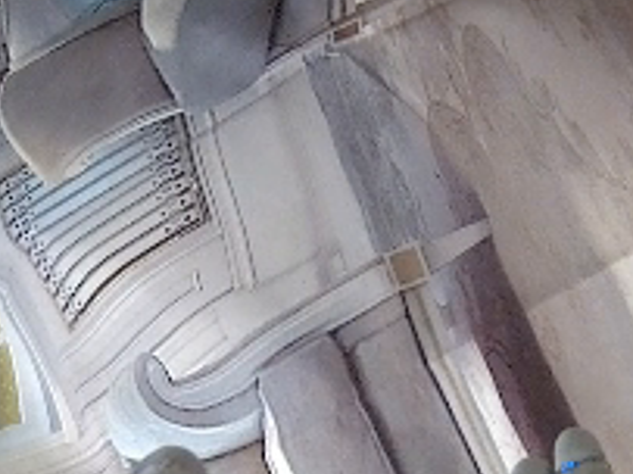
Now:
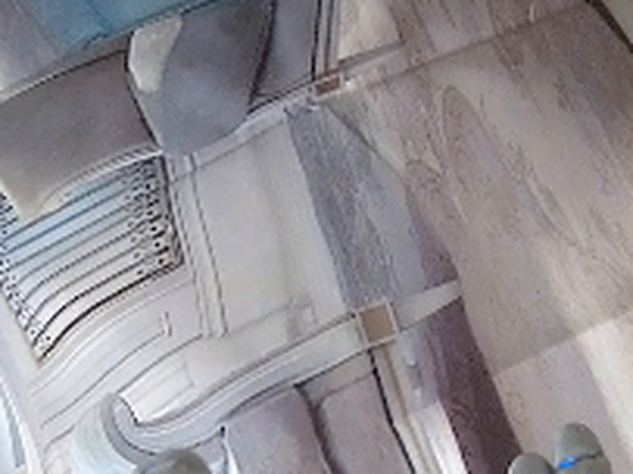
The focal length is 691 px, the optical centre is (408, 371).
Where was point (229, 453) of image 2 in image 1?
[264, 404]
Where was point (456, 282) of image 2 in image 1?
[485, 220]
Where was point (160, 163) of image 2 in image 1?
[180, 121]
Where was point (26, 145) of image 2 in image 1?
[44, 111]
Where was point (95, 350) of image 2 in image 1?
[126, 311]
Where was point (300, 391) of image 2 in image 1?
[334, 338]
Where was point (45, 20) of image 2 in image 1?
out of view
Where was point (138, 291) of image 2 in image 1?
[166, 249]
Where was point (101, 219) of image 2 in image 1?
[125, 180]
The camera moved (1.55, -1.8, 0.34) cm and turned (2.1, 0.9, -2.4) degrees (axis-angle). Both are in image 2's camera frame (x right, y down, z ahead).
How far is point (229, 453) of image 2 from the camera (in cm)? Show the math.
Match in image 1: (264, 404)
Lens distortion: small, but non-square pixels can throw off triangulation
Estimated depth ≈ 48.5 cm
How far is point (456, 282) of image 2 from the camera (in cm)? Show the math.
Match in image 1: (485, 220)
Lens distortion: small, but non-square pixels can throw off triangulation
Estimated depth ≈ 45.1 cm
